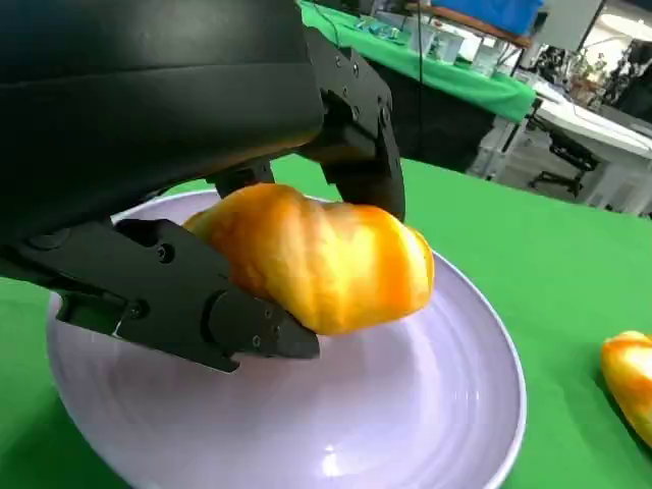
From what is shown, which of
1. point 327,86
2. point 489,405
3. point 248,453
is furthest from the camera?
point 489,405

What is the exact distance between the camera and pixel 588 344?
0.254m

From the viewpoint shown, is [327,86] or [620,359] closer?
[327,86]

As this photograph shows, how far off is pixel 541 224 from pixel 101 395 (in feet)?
1.420

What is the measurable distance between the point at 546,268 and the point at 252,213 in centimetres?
29.9

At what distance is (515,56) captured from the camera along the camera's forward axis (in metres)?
0.992

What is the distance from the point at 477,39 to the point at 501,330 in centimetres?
89.6

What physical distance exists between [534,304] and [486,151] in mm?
729

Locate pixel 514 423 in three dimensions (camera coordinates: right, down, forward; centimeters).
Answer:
(6.8, 6.6, 14.7)

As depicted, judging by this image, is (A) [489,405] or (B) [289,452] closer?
(B) [289,452]

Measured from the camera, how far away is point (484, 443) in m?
0.148

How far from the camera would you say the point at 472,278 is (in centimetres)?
28.6

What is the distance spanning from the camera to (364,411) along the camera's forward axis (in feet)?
0.532

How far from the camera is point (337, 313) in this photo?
0.124 m

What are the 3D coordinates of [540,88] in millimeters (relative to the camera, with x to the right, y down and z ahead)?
(646, -491, 1229)

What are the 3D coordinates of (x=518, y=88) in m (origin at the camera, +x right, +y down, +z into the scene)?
(0.399, -0.339, 0.851)

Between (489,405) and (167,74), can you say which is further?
(489,405)

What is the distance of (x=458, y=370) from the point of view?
0.617 feet

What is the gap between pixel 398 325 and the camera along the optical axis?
20.9 cm

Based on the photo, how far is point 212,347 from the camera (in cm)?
9.4

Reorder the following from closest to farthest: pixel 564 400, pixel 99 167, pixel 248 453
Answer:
pixel 99 167
pixel 248 453
pixel 564 400

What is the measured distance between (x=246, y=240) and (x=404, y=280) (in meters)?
0.054

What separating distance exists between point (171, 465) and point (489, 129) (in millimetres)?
936
